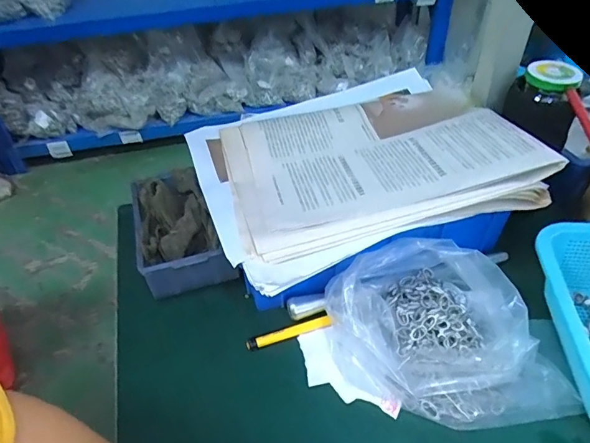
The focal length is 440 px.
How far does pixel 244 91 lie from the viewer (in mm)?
1790

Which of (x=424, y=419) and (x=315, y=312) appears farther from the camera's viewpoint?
(x=315, y=312)

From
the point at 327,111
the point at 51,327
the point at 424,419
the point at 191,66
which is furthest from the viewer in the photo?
the point at 191,66

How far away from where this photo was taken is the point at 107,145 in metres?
2.063

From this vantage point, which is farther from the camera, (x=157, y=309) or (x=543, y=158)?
(x=157, y=309)

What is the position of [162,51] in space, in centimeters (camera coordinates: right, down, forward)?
(-48.5, -62.1, 158.8)

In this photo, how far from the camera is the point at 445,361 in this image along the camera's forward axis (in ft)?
1.173

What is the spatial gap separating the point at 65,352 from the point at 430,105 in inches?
49.03

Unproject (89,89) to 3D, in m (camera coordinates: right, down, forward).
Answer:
(-0.907, -0.583, 1.921)

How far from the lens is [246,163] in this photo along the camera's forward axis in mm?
432

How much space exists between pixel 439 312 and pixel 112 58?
1.643 m

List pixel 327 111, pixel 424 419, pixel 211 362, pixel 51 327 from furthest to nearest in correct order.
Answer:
1. pixel 51 327
2. pixel 327 111
3. pixel 211 362
4. pixel 424 419

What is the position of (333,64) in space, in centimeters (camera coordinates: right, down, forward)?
(15.8, -63.8, 176.8)

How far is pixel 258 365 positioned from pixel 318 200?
15.6cm

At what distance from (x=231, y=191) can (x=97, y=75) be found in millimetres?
1637

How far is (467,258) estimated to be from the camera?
390 millimetres

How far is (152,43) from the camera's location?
4.972 feet

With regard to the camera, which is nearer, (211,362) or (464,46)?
(211,362)

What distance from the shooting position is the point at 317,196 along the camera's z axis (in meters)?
0.386

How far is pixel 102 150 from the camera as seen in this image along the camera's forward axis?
2162 mm

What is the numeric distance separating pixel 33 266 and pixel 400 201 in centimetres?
156.8

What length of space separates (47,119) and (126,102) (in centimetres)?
53.4

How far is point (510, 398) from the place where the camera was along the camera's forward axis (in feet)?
1.154
